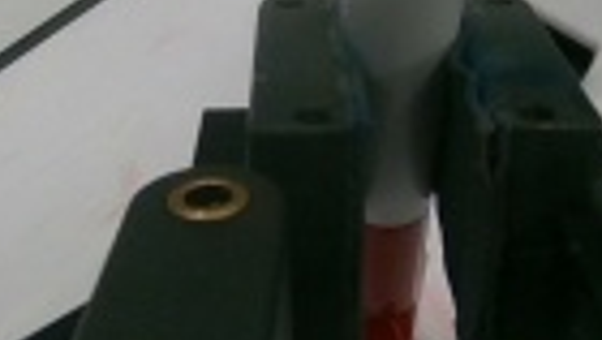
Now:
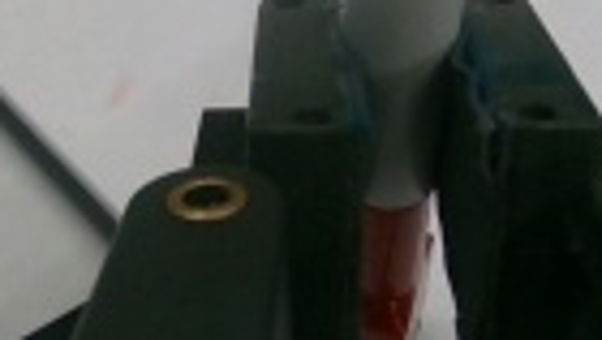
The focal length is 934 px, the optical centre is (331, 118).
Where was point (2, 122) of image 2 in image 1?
out of view
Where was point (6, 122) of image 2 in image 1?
out of view
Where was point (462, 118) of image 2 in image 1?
on the gripper
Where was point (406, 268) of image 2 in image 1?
on the gripper
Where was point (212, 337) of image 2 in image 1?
on the gripper
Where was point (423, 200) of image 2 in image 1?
on the gripper
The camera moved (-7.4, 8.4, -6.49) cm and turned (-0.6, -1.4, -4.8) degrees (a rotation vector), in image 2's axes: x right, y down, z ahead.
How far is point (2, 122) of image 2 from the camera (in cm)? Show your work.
Match in image 1: out of view, so can't triangulate
Depth by eye ≈ 15.6 cm
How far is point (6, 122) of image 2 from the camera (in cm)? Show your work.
Match in image 1: out of view, so can't triangulate
Depth by eye ≈ 15.6 cm
